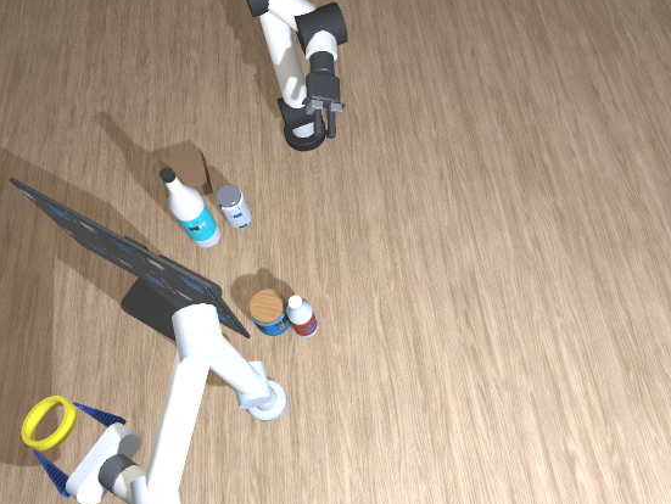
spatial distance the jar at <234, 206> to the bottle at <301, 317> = 1.1ft
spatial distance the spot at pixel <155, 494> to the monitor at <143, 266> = 1.7ft
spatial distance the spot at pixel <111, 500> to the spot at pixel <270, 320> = 1.7ft
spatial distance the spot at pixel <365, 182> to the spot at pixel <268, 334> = 1.6ft
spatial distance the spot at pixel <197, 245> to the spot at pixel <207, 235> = 0.2ft
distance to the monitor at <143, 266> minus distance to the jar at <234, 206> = -0.7ft
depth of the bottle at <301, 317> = 4.2ft
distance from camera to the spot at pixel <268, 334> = 4.6ft
